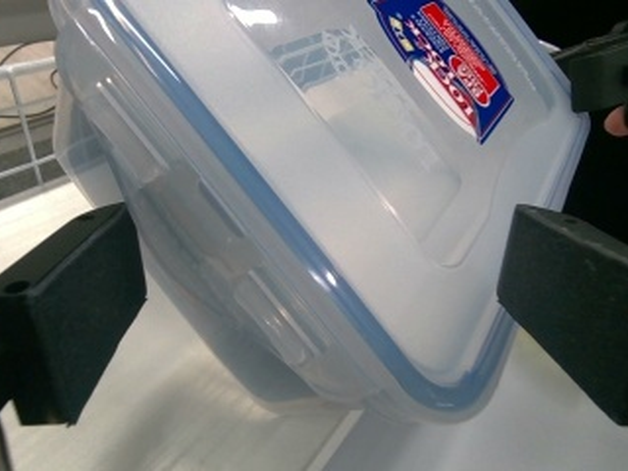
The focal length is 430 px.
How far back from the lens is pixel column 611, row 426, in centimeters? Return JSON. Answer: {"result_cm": 39.4}
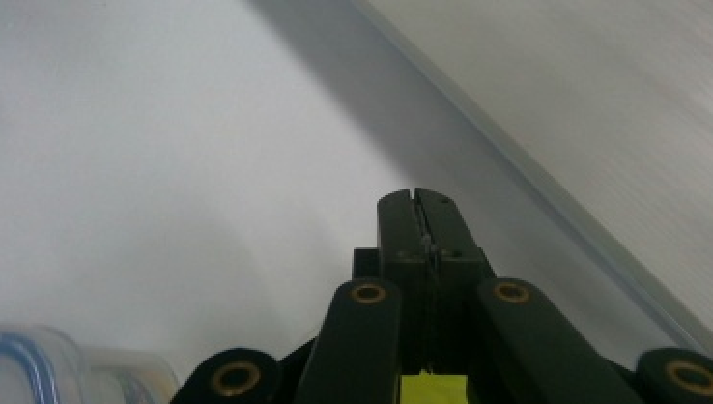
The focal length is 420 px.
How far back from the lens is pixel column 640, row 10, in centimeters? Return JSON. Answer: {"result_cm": 18.6}
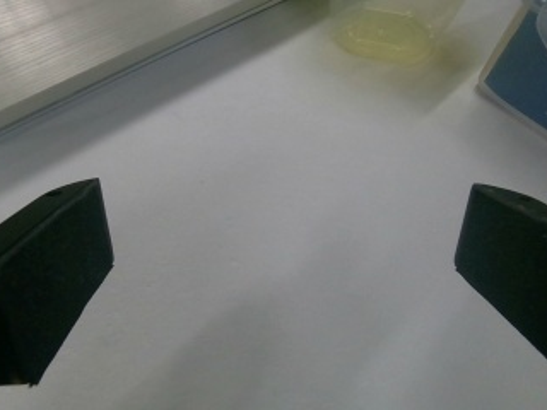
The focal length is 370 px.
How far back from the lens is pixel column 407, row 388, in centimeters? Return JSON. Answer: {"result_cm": 13.6}
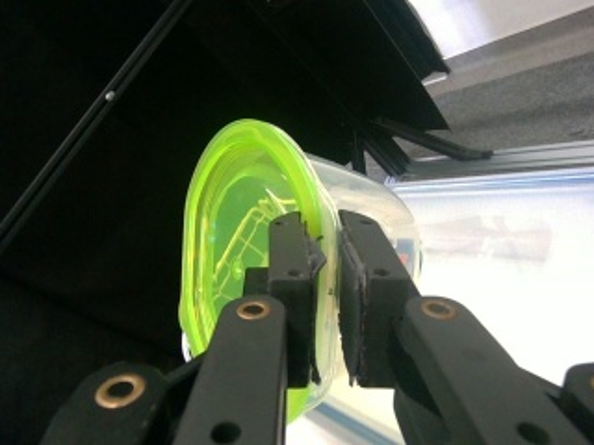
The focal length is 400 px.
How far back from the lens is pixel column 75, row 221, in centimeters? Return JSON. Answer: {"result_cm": 108.3}
